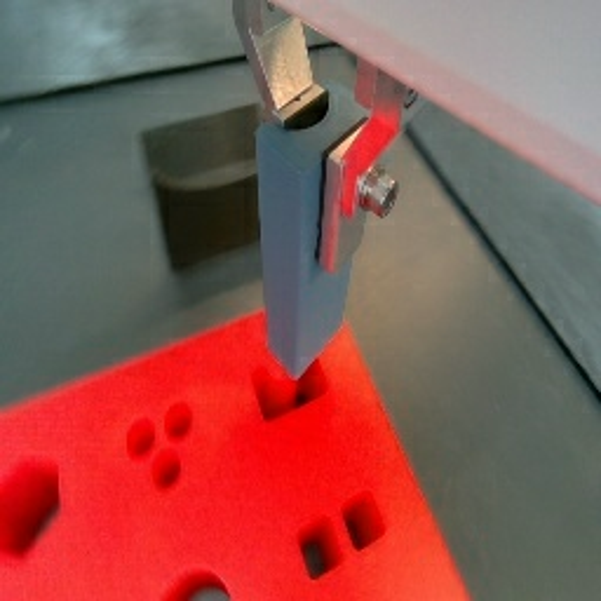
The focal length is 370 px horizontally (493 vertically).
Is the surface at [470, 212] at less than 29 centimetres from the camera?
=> no
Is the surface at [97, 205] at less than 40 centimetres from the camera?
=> yes
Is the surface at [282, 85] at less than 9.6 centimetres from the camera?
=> no
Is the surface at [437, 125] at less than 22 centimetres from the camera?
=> no
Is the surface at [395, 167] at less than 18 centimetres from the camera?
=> no
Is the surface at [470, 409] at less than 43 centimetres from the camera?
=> yes
